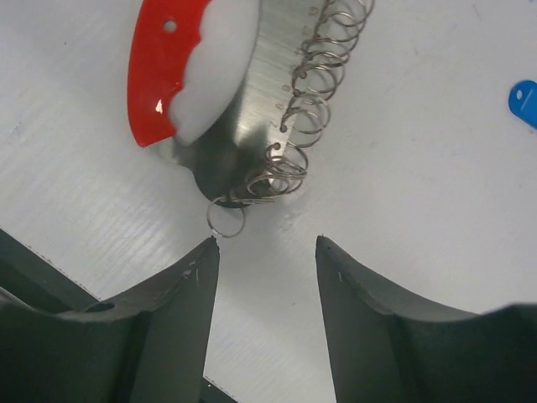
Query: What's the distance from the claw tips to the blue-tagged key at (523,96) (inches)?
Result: 7.4 in
